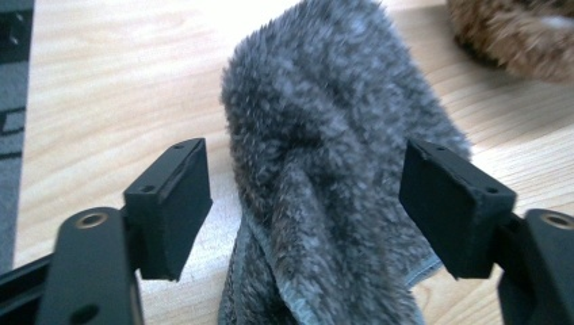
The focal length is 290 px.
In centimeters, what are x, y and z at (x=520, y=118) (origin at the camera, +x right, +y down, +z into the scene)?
(16.2, -3.1, 20.2)

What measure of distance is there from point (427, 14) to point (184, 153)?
0.259m

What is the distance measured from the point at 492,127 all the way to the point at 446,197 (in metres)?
0.152

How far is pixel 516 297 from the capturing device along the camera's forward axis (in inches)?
2.54

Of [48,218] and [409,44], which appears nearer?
[48,218]

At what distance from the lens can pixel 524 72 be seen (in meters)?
0.190

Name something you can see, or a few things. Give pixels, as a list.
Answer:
- grey fleece cloth (324, 156)

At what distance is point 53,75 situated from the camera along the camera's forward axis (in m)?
0.202

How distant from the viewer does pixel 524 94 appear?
0.214 meters

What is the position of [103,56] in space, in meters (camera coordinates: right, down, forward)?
(-0.134, -0.078, 0.213)

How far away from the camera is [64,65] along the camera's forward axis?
20.7 centimetres

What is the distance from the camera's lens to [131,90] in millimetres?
198

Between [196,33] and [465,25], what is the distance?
20.6 cm

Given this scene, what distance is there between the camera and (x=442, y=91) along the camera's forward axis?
0.691ft

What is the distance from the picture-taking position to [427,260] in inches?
5.47

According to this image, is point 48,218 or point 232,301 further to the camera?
point 48,218

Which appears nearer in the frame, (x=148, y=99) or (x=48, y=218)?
(x=48, y=218)

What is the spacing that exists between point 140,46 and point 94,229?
0.195 metres
